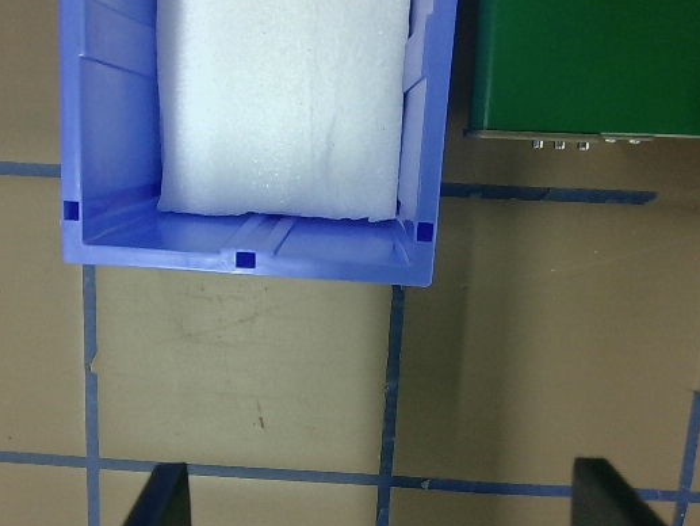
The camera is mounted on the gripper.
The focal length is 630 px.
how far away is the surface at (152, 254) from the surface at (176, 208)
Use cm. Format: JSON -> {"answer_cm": 10.8}
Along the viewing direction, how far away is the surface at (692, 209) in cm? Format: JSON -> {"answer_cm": 47.3}
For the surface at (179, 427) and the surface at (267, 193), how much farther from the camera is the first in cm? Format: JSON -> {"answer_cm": 7.1}
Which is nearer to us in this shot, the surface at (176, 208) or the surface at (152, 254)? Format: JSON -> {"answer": "surface at (152, 254)"}
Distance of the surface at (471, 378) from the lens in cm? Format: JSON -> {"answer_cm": 49.9}
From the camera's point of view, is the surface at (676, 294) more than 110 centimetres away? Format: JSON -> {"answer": false}
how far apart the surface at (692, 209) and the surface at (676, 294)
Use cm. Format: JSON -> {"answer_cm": 6.5}
